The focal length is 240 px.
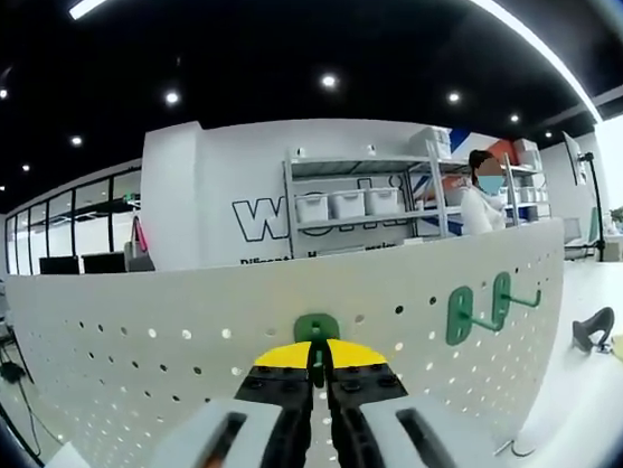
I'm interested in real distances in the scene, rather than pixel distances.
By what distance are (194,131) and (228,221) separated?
1.101 meters

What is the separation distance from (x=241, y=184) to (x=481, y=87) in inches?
138.29

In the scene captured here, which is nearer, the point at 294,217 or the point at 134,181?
the point at 294,217

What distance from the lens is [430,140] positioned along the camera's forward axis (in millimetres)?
2335

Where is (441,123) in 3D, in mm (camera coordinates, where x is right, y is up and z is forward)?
(2053, 1741, 3042)

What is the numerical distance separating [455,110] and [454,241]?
12.662 ft

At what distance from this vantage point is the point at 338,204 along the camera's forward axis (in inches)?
81.58

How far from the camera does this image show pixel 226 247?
8.112 ft

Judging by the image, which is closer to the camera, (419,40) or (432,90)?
(419,40)

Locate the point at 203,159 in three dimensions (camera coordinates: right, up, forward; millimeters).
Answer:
(-1257, 855, 2436)

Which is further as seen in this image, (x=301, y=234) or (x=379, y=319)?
(x=301, y=234)

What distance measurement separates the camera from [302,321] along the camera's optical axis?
12.4cm

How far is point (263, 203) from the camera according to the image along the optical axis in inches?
100.08

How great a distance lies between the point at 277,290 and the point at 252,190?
2.541 metres

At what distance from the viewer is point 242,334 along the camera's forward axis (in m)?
0.121

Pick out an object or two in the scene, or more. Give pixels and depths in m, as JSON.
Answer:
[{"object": "white perforated mounting plate", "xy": [152, 371], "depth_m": 0.112}, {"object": "green hook", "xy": [317, 329], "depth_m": 0.123}]

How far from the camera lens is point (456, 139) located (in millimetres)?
2966

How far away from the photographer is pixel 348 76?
230.4 cm
